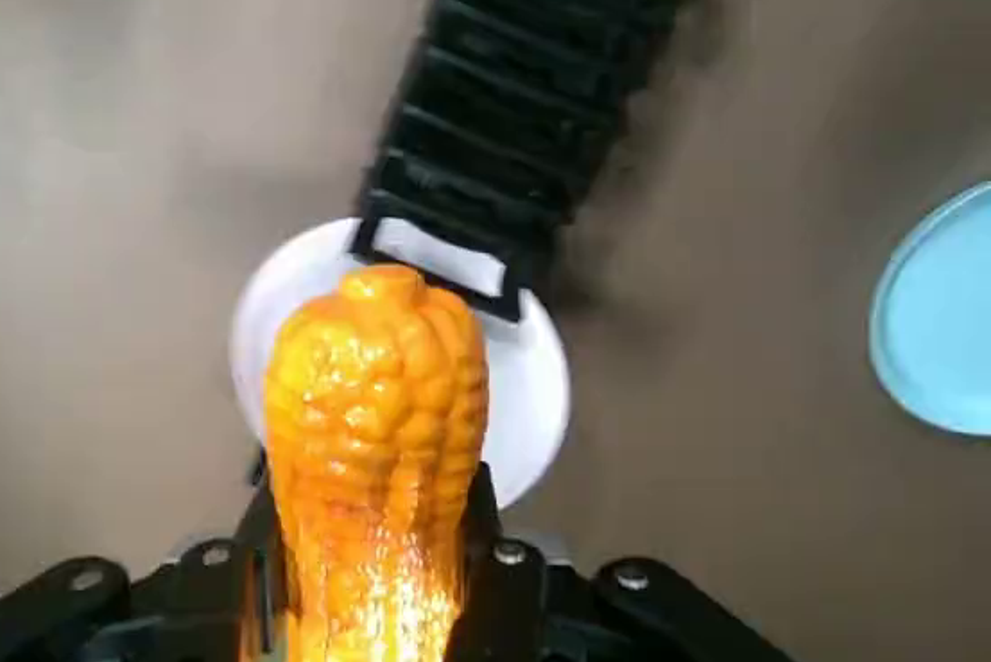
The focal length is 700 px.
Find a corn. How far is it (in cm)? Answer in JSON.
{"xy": [375, 372], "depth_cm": 11.4}
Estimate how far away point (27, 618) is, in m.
0.092
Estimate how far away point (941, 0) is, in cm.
37.2
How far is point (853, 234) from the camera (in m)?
0.424
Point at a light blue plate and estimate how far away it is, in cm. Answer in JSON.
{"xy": [932, 295], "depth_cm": 43.1}
